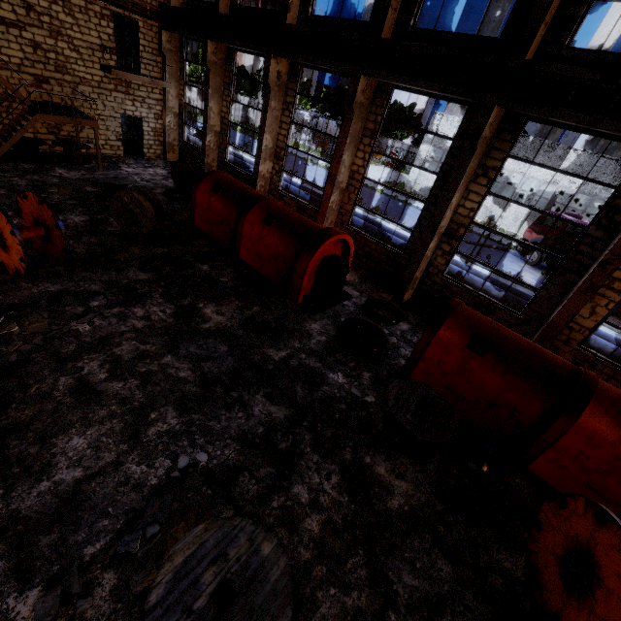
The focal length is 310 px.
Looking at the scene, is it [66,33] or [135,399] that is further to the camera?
[66,33]

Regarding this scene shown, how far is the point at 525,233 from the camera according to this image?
75.0 feet

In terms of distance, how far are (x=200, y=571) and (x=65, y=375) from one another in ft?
14.8

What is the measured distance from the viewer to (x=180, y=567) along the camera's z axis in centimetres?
355

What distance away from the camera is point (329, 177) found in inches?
489

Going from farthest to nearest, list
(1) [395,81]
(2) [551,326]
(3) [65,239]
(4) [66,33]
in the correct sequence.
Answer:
(4) [66,33], (1) [395,81], (2) [551,326], (3) [65,239]

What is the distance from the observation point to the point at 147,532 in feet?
13.6

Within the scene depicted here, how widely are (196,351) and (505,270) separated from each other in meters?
20.4

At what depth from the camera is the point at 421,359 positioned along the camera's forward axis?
7699 millimetres

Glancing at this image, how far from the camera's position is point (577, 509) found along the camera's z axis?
4660 millimetres

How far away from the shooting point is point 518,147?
2736 cm

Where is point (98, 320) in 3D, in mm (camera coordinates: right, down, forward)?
(-4977, 239, 7289)

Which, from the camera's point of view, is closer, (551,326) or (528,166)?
(551,326)

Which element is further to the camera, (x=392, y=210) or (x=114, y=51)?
(x=392, y=210)

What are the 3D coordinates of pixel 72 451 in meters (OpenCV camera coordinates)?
(-3.79, 2.25, 4.94)

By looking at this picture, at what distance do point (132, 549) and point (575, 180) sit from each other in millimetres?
35167

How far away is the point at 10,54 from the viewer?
13461mm

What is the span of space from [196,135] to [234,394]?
26076 millimetres

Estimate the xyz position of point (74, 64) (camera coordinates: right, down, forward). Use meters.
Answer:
(-11.43, -11.90, 15.02)

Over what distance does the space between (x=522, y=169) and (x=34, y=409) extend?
1395 inches

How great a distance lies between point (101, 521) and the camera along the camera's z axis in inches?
169

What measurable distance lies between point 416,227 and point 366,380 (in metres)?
6.56

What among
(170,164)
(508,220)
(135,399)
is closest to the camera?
(135,399)
